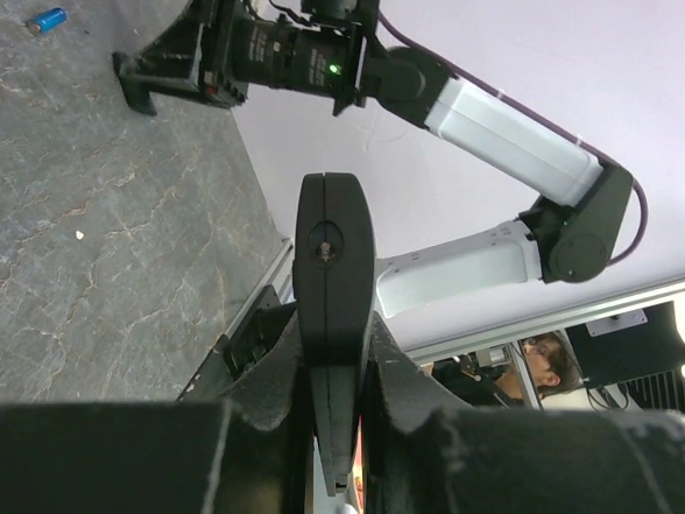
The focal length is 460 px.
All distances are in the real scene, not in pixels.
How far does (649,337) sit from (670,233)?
26.6 cm

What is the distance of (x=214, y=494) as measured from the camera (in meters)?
0.038

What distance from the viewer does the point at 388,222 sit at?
0.837 metres

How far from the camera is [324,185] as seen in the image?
8.2cm

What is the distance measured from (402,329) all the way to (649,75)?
0.600 metres

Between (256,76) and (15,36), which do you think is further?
(256,76)

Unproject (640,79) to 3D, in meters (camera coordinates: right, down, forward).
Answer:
(0.472, -0.281, 0.714)

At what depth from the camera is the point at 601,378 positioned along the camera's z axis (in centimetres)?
95.5

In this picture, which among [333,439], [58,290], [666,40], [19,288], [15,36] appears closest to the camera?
[333,439]

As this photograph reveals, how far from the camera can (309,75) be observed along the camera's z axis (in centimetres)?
41.3

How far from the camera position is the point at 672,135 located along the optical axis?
0.739 m

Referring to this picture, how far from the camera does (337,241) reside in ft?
0.259

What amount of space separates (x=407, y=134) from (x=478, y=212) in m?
0.193

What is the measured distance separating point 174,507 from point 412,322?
89.7 centimetres

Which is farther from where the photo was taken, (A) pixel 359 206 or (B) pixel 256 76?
(B) pixel 256 76

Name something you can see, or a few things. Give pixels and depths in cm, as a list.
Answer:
- stiff remote control (333, 260): 7.8 cm

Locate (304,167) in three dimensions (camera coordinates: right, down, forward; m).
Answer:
(-0.066, -0.156, 0.795)

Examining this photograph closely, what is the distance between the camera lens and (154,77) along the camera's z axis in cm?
42.1
